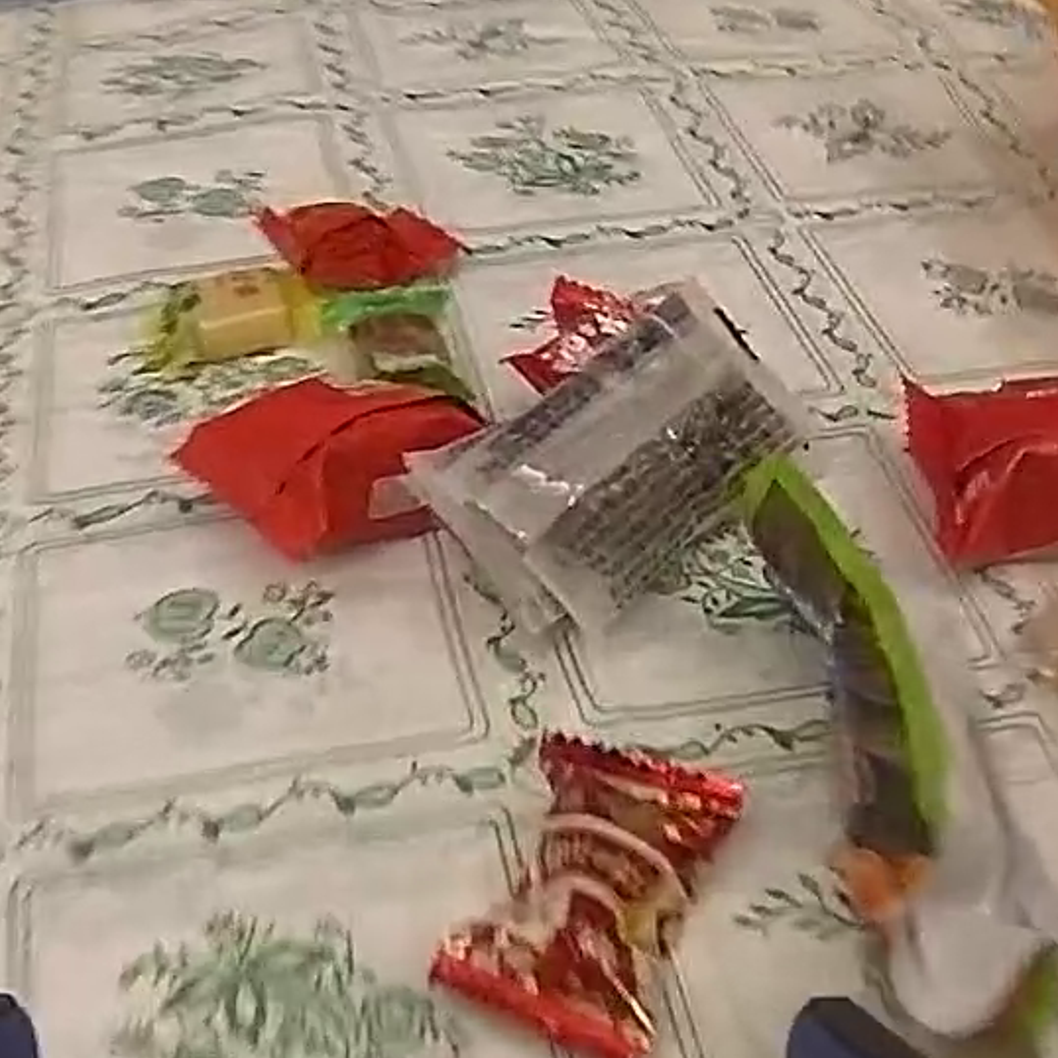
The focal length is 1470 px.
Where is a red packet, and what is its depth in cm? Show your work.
Location: (309, 461)
Opposite edges: (209, 490), (477, 428)
Size in pixels = sqrt((477 - 209)**2 + (490 - 428)**2) = 275 px
Actual size ~ 5.4 cm
Distance from the camera = focal length * actual size / size in pixels = 1470 * 5.4 / 275 = 28.9 cm
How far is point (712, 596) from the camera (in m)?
0.279
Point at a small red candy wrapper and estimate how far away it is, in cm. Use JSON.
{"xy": [604, 895], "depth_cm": 21.7}
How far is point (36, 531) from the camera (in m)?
0.302
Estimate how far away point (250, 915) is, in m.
0.233
